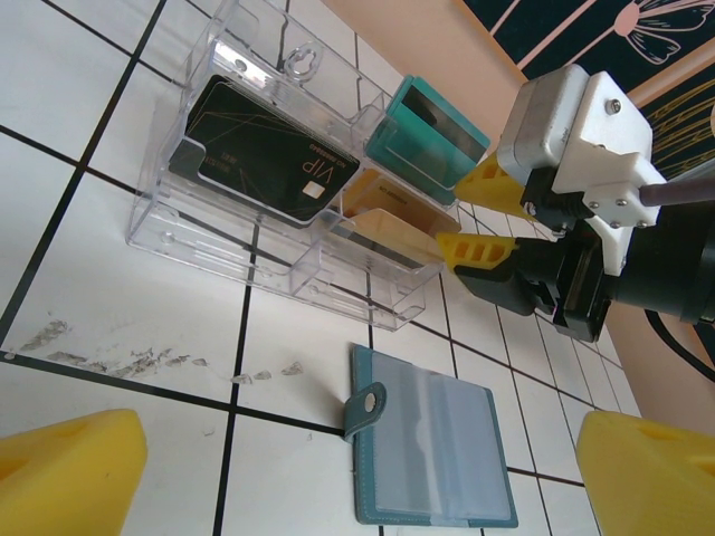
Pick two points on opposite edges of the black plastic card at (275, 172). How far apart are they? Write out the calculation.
Actual size: about 8.7 cm
Edge pixels: (188, 118), (326, 204)
Apparent size = sqrt((326 - 188)^2 + (204 - 118)^2) = 163 px
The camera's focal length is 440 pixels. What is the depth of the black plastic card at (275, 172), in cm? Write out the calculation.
Distance from the camera = focal length * actual size / apparent size = 440 * 8.7 / 163 = 23.5 cm
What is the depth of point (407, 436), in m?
0.281
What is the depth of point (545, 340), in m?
0.541
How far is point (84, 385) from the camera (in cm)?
17.5
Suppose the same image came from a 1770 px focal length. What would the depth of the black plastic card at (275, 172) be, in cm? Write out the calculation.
Distance from the camera = focal length * actual size / apparent size = 1770 * 8.7 / 163 = 94.5 cm
